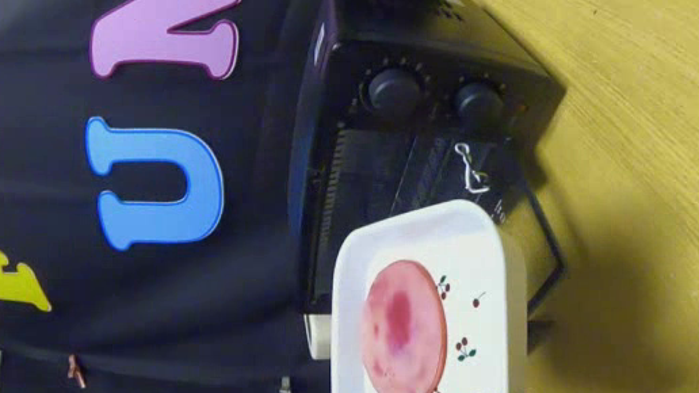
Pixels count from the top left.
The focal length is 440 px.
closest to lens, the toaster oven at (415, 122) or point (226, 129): the toaster oven at (415, 122)
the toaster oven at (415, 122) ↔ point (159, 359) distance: 108 centimeters
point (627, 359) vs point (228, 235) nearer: point (627, 359)
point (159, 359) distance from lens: 104 centimeters
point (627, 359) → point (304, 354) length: 100 centimeters
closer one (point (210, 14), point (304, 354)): point (210, 14)
